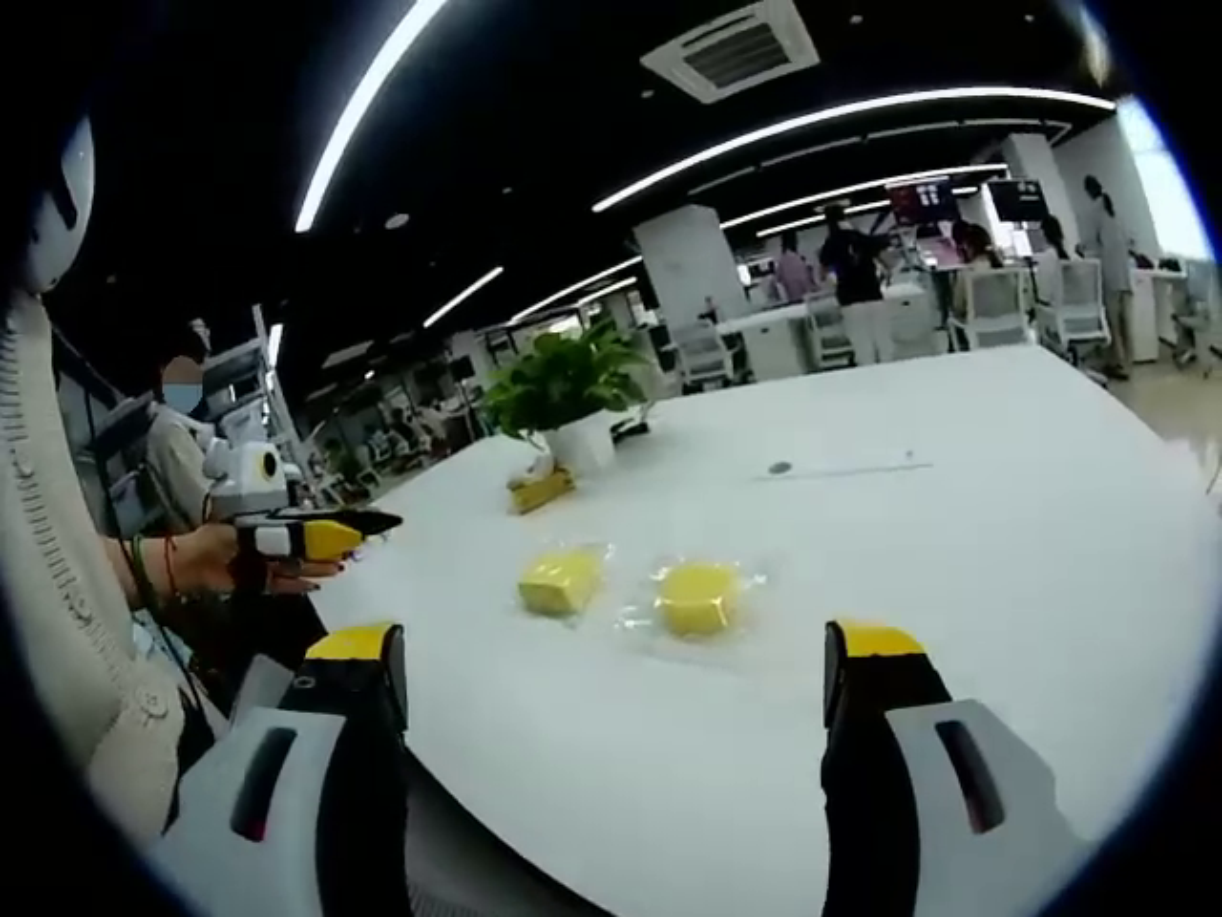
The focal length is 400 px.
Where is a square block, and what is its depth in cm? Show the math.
Position in the image: (560, 579)
Endpoints: (520, 583), (598, 583)
Apparent size = 598 - 520 = 78 px
Real size ≈ 9.6 cm
Depth = focal length · real size / apparent size = 400 · 9.6 / 78 = 49.2 cm
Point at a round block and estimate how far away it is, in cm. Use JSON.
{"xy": [695, 597], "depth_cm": 34.9}
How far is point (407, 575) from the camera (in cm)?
70.5
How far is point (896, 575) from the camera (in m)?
0.30
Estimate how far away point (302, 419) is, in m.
4.55
